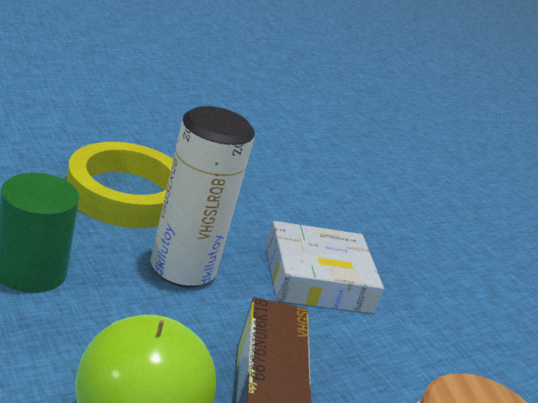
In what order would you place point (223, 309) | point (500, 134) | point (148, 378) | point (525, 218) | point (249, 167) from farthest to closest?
point (500, 134)
point (525, 218)
point (249, 167)
point (223, 309)
point (148, 378)

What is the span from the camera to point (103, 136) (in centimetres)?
78.9

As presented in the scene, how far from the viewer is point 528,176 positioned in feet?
3.21

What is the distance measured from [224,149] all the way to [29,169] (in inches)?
9.27

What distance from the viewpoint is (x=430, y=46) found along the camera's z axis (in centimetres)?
135.9

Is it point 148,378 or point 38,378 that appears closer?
point 148,378

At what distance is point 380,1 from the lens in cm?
153.6

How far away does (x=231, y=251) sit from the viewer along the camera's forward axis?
0.67 metres

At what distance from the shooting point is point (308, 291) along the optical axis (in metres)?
0.63

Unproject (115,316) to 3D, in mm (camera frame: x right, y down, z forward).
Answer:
(-109, 82, 567)

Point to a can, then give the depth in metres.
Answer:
[201, 195], 0.570 metres

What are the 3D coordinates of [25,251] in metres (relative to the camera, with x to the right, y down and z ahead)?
(-0.166, 0.034, 0.545)

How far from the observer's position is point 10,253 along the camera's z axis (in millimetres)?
549

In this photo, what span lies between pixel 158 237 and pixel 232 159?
0.09 meters

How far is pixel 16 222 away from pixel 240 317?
17.8 cm

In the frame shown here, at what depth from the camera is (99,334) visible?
18.08 inches

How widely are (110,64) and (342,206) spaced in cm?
34.7

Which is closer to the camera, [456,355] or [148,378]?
[148,378]
